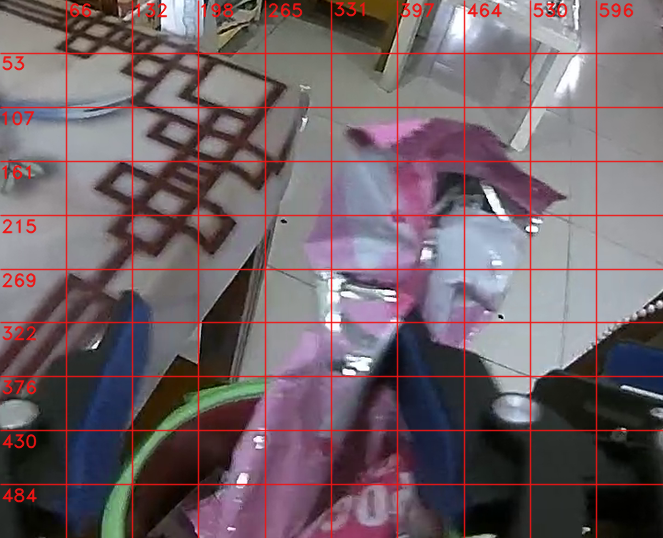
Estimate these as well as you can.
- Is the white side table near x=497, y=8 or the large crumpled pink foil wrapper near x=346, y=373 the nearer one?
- the large crumpled pink foil wrapper
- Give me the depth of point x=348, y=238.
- 127 mm
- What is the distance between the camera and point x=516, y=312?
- 1401 mm
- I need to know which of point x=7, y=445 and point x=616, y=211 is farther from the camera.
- point x=616, y=211
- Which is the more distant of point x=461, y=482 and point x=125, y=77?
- point x=125, y=77
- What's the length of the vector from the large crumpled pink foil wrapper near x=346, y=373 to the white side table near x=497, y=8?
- 1671 mm
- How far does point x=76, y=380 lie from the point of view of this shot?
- 94 mm
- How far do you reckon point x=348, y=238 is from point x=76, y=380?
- 65 mm
